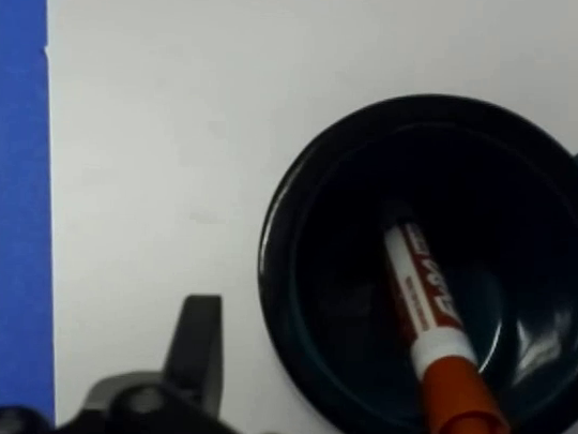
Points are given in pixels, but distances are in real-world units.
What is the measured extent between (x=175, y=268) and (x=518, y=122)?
0.469 feet

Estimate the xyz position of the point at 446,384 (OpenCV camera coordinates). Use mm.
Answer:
(40, 43, 201)

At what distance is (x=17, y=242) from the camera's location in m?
0.30

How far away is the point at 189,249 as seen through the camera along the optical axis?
1.008ft

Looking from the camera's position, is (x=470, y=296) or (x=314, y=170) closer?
(x=314, y=170)

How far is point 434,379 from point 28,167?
0.621 feet

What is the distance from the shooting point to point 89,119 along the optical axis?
31.9 centimetres

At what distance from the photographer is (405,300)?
0.788ft

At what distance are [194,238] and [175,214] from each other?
0.041 ft

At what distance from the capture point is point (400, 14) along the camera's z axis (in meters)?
0.34

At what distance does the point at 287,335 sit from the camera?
210 millimetres

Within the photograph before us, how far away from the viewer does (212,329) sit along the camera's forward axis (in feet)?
0.46

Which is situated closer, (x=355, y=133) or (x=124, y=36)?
(x=355, y=133)

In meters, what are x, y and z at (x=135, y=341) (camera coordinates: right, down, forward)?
(-0.059, 0.047, 0.297)

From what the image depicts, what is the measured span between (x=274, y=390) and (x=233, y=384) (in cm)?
1.6

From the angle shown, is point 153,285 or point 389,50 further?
point 389,50

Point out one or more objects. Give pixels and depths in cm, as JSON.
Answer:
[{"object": "red marker", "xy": [430, 308], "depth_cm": 23.0}]

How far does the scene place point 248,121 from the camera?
1.056ft
